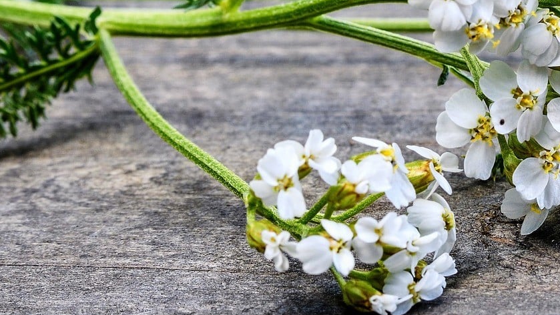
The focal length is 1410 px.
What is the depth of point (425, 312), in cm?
11.9
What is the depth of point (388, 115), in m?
0.157
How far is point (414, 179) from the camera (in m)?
0.119
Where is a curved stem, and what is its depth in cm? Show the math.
Position in the image: (181, 139)
Endpoints: (97, 39), (297, 236)
Size in pixels = √((297 - 97)² + (236 - 39)²) = 281 px
Physical size ≈ 2.6 cm
Depth = focal length × physical size / size in pixels = 1410 × 2.6 / 281 = 13.0 cm
